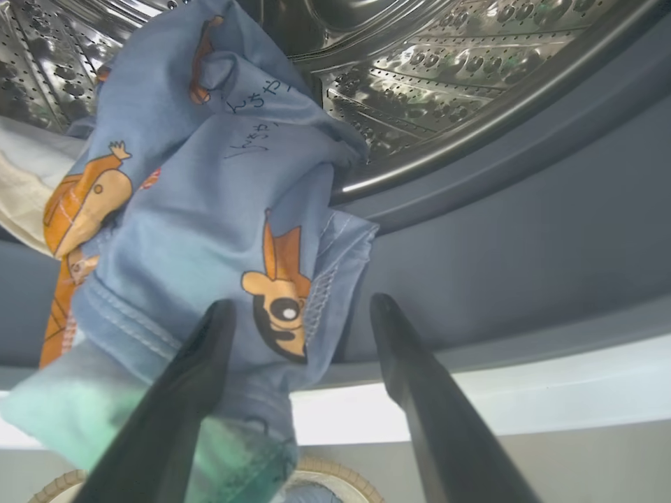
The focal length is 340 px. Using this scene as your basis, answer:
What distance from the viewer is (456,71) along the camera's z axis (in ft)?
0.934

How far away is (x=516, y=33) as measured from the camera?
257 millimetres

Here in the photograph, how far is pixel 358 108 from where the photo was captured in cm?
33.4

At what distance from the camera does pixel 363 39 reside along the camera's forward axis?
13.17 inches

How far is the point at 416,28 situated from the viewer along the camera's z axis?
1.007ft

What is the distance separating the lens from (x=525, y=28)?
0.253 m

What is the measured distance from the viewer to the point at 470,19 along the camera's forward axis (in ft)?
0.916

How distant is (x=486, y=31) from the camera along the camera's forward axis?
27.0 cm

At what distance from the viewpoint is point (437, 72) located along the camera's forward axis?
0.967 feet
